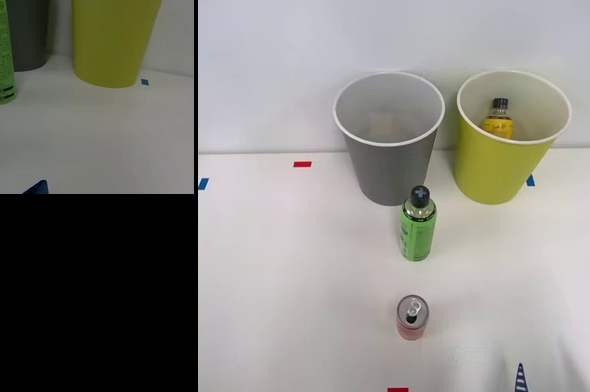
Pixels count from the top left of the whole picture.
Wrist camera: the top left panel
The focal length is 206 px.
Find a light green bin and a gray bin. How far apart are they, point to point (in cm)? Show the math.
Light green bin: pixel (115, 25), depth: about 38.4 cm
Gray bin: pixel (26, 14), depth: about 39.2 cm
Gap across the image: about 17.4 cm
Depth gap = 39.2 - 38.4 = 0.8 cm
Total distance = sqrt(gap across the image^2 + depth gap^2) = sqrt(17.4^2 + 0.8^2) = 17.4 cm
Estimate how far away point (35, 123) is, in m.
0.31
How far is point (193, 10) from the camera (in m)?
0.53
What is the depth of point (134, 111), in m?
0.40
